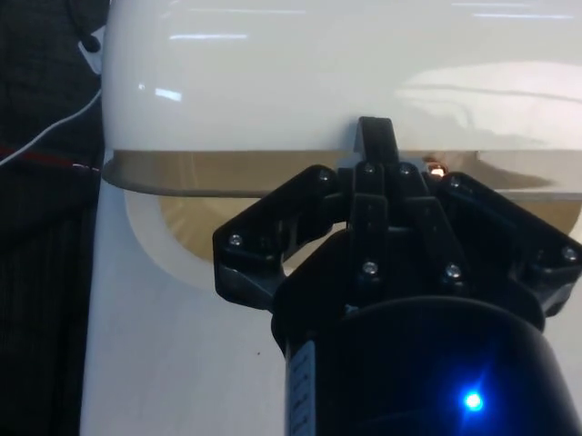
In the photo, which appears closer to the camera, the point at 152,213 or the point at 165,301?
the point at 152,213

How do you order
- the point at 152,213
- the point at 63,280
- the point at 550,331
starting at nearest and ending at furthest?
the point at 152,213 < the point at 550,331 < the point at 63,280

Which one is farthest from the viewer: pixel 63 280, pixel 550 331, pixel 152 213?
pixel 63 280

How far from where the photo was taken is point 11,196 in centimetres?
138.6

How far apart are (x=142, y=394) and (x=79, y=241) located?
2.603 feet

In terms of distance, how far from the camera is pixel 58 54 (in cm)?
130.0

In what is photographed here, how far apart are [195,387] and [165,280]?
0.123m

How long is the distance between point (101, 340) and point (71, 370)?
36.97 inches

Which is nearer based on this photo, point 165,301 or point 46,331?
point 165,301

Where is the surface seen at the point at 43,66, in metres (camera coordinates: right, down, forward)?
(-0.585, -0.378, 1.309)

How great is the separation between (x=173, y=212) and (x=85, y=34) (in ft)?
3.314

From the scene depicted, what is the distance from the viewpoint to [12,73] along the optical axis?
1315 mm

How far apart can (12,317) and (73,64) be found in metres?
0.644

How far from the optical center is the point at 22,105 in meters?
1.332

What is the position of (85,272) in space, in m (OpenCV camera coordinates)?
(-0.498, 0.109, 1.334)

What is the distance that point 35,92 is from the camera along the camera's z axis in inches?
52.08

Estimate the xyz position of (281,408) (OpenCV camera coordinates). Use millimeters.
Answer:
(-12, 194, 596)

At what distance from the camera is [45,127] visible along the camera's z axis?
4.398 ft

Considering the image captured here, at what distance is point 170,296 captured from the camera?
0.573 meters

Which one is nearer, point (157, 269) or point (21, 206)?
point (157, 269)

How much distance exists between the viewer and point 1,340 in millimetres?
1413

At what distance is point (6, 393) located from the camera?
144.6cm

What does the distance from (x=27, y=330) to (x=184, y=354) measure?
3.256ft
